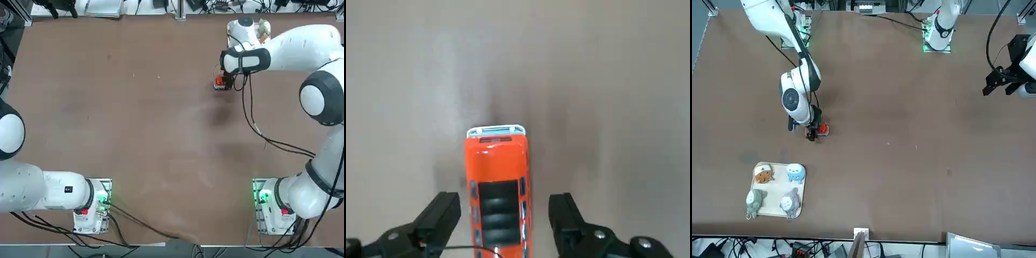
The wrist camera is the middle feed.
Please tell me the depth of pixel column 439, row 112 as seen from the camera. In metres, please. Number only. 0.181
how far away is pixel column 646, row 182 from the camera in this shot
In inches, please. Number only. 8.0
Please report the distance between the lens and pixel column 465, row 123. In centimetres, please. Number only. 18.3
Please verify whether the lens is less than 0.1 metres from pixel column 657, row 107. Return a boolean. False
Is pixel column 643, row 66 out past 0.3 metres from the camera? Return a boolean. False
